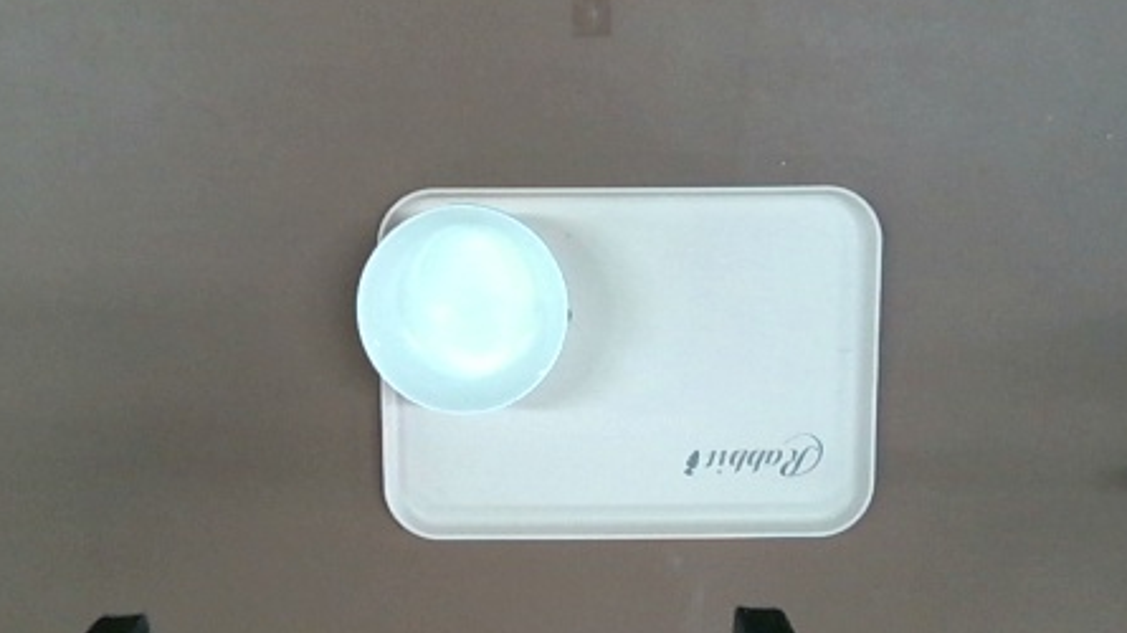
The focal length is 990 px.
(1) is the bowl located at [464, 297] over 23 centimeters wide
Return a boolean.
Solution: false
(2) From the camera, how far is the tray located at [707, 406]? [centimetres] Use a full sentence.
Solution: The camera's distance to the tray located at [707, 406] comes out to 61.1 centimeters.
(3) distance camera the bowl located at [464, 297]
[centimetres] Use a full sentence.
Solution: The image puts the bowl located at [464, 297] at a depth of 58.8 centimeters.
